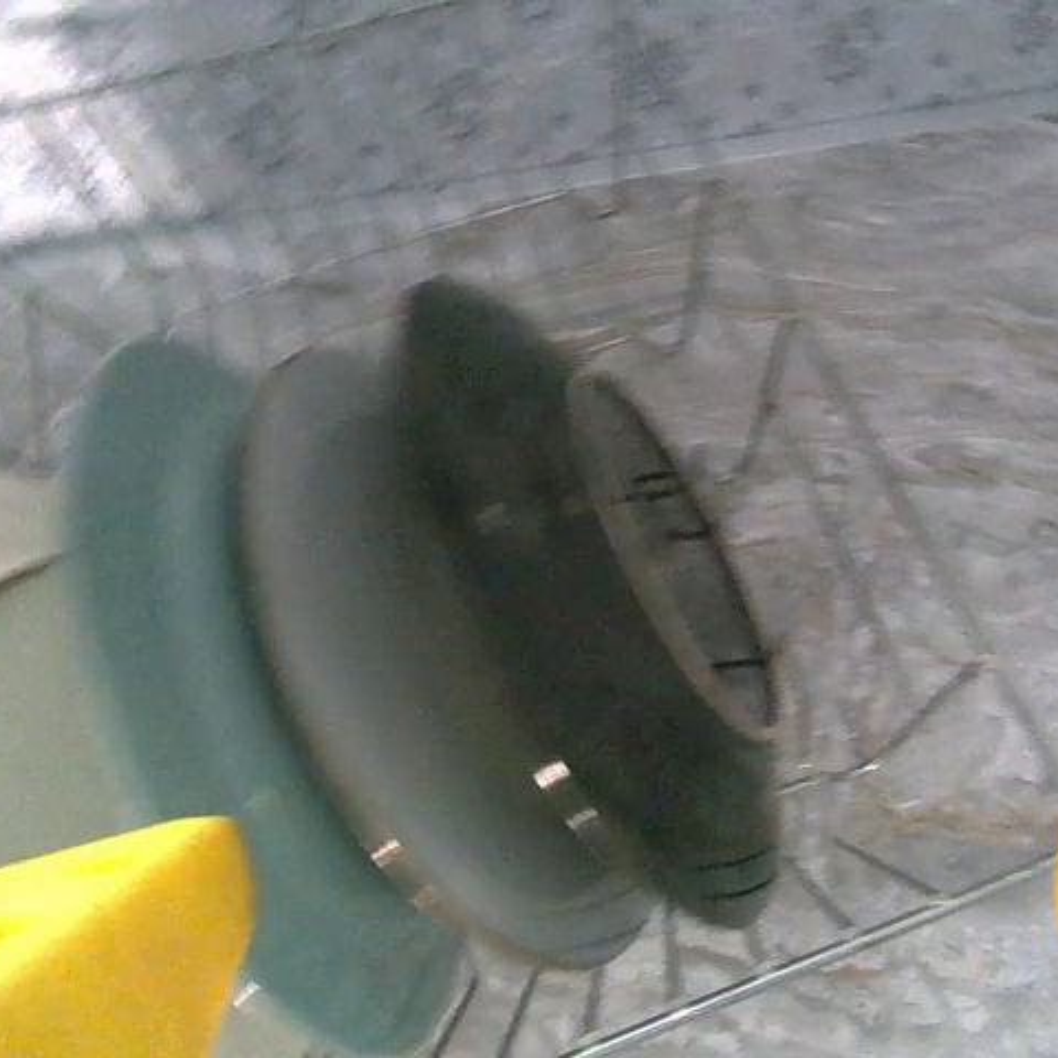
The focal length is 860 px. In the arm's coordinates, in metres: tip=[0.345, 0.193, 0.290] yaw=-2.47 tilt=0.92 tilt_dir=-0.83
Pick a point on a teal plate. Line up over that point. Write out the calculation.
Teal plate: pixel (148, 640)
Going straight down, the gripper lands at: (706, 923)
Gap right in the picture: about -0.118 m
Gap up in the picture: about 0.056 m
Picture right, in the arm's axes = (cos(yaw), sin(yaw)) = (cos(-2.47), sin(-2.47)) = (-0.783, -0.622)
Picture up, in the arm's axes = (-sin(yaw), cos(yaw)) = (0.622, -0.783)
Move = gap right * picture right + gap up * picture up = -0.118 * (-0.783, -0.622) + 0.056 * (0.622, -0.783) = (0.127, 0.030) m
Target = tip + move = (0.345, 0.193) + (0.127, 0.030) = (0.472, 0.223) m
Distance to move = sqrt(0.127^2 + 0.030^2) = 0.130 m
Lined up before moving (within 0.02 m)? 0.130 >= 0.02, so no
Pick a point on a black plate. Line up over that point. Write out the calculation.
Black plate: pixel (523, 552)
Going straight down, the gripper lands at: (706, 923)
Gap right in the picture: about -0.037 m
Gap up in the picture: about 0.077 m
Picture right, in the arm's axes = (cos(yaw), sin(yaw)) = (cos(-2.47), sin(-2.47)) = (-0.783, -0.622)
Picture up, in the arm's axes = (-sin(yaw), cos(yaw)) = (0.622, -0.783)
Move = gap right * picture right + gap up * picture up = -0.037 * (-0.783, -0.622) + 0.077 * (0.622, -0.783) = (0.077, -0.037) m
Target = tip + move = (0.345, 0.193) + (0.077, -0.037) = (0.422, 0.156) m
Distance to move = sqrt(0.077^2 + (-0.037)^2) = 0.085 m
Lined up before moving (within 0.02 m)? 0.085 >= 0.02, so no
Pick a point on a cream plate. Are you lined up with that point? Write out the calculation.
Cream plate: pixel (1, 706)
Going straight down, the gripper lands at: (706, 923)
Gap right in the picture: about -0.180 m
Gap up in the picture: about 0.052 m
Picture right, in the arm's axes = (cos(yaw), sin(yaw)) = (cos(-2.47), sin(-2.47)) = (-0.783, -0.622)
Picture up, in the arm's axes = (-sin(yaw), cos(yaw)) = (0.622, -0.783)
Move = gap right * picture right + gap up * picture up = -0.180 * (-0.783, -0.622) + 0.052 * (0.622, -0.783) = (0.173, 0.071) m
Target = tip + move = (0.345, 0.193) + (0.173, 0.071) = (0.518, 0.264) m
Distance to move = sqrt(0.173^2 + 0.071^2) = 0.187 m
Lined up (within 0.02 m)? 0.187 >= 0.02, so no
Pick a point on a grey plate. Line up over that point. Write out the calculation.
Grey plate: pixel (347, 640)
Going straight down, the gripper lands at: (706, 923)
Gap right in the picture: about -0.078 m
Gap up in the picture: about 0.058 m
Picture right, in the arm's axes = (cos(yaw), sin(yaw)) = (cos(-2.47), sin(-2.47)) = (-0.783, -0.622)
Picture up, in the arm's axes = (-sin(yaw), cos(yaw)) = (0.622, -0.783)
Move = gap right * picture right + gap up * picture up = -0.078 * (-0.783, -0.622) + 0.058 * (0.622, -0.783) = (0.097, 0.003) m
Target = tip + move = (0.345, 0.193) + (0.097, 0.003) = (0.442, 0.196) m
Distance to move = sqrt(0.097^2 + 0.003^2) = 0.097 m
Lined up before moving (within 0.02 m)? 0.097 >= 0.02, so no
